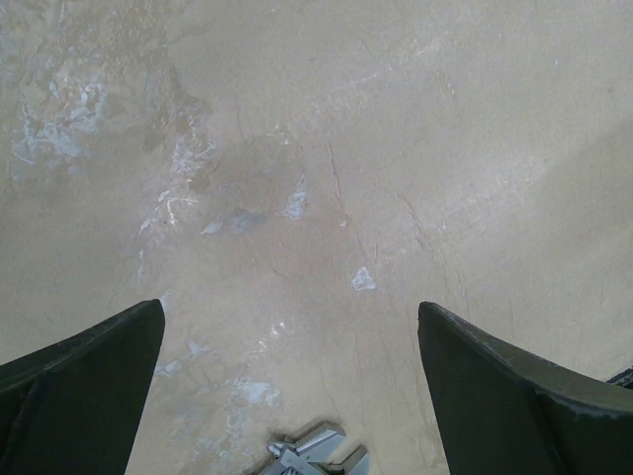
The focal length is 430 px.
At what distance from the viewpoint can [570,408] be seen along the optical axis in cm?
6.3

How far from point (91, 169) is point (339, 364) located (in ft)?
0.69

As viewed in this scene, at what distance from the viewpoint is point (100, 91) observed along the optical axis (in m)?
0.25

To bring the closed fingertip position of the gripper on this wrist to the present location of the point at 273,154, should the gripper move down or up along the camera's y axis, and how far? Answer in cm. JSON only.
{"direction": "up", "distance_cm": 7.7}

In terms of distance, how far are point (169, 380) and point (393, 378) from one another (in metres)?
0.16

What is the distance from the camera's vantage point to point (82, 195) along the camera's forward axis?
0.855ft

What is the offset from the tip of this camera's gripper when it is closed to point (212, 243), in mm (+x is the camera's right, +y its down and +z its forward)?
(-58, -21, 129)

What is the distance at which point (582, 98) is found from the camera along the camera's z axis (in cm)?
28.8

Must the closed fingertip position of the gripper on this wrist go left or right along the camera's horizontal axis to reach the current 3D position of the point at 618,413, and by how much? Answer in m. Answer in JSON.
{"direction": "right", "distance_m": 0.049}

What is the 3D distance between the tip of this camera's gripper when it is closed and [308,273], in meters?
0.14

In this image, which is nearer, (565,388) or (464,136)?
(565,388)

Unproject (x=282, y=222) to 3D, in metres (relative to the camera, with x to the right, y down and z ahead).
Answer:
(-0.023, -0.010, 0.280)

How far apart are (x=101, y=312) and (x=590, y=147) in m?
0.35

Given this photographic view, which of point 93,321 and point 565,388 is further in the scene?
point 93,321

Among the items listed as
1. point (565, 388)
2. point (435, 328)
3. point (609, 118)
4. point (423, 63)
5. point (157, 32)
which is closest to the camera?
point (565, 388)

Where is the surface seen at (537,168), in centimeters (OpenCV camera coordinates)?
(15.2, -4.7, 29.4)

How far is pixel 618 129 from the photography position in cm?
29.6

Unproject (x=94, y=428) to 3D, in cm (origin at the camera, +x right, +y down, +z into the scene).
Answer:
(-5.2, 4.5, 9.9)

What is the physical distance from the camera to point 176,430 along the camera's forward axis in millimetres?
301

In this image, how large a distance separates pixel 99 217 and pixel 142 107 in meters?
0.07

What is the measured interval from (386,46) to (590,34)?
0.14m

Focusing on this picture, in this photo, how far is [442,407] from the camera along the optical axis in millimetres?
121

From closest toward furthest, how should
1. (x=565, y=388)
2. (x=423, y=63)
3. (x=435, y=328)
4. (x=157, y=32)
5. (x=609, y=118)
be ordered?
(x=565, y=388) → (x=435, y=328) → (x=157, y=32) → (x=423, y=63) → (x=609, y=118)

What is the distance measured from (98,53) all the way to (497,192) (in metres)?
0.27

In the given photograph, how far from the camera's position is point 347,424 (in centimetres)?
31.6

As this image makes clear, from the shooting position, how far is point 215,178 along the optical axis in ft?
0.88
